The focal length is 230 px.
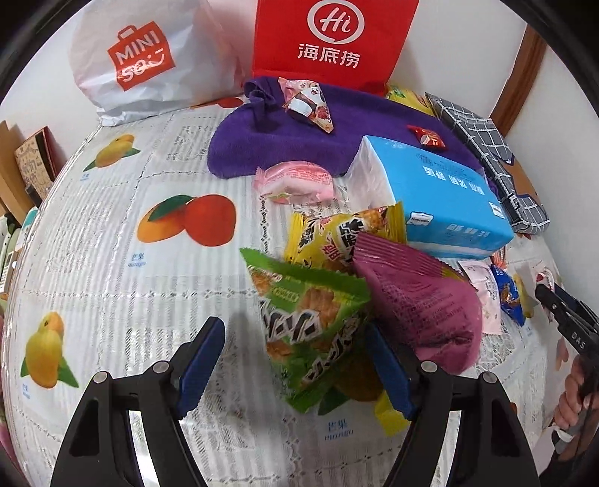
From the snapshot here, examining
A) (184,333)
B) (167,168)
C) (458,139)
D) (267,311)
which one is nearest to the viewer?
(267,311)

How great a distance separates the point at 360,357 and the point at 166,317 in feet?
0.397

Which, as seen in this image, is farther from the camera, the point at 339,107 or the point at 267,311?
the point at 339,107

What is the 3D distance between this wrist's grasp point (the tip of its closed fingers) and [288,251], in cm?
4.9

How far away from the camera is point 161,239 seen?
15.0 centimetres

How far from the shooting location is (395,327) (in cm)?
9.9

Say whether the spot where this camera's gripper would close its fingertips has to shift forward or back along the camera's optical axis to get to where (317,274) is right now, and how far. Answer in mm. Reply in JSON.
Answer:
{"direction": "back", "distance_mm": 32}

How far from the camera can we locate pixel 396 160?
0.468 feet

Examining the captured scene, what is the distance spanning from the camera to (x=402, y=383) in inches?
2.66

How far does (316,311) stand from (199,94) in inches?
13.56

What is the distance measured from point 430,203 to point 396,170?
0.032 m

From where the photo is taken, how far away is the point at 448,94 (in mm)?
375

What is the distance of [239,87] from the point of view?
0.292m

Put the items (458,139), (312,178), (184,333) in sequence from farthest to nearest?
1. (458,139)
2. (312,178)
3. (184,333)

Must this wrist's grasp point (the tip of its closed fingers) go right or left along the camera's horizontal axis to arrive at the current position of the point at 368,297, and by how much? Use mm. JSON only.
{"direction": "right", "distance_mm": 29}

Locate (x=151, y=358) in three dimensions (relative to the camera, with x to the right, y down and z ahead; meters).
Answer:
(-0.087, 0.059, 0.110)

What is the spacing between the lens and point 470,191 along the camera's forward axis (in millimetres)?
147

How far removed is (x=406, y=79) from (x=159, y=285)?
1.928 ft

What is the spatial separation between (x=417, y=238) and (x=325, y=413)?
129 mm

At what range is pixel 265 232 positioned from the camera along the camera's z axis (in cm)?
16.7

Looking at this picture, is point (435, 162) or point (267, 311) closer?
point (267, 311)

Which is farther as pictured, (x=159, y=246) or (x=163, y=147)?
(x=163, y=147)

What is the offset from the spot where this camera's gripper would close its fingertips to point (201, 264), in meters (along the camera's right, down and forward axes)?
(-0.063, -0.032, 0.016)

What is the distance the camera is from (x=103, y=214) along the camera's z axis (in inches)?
6.04

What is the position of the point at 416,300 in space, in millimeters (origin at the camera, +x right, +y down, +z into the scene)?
(57, 19, 97)

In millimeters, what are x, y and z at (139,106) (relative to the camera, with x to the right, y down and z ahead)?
(-229, -227, 222)

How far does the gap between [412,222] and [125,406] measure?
17.4 centimetres
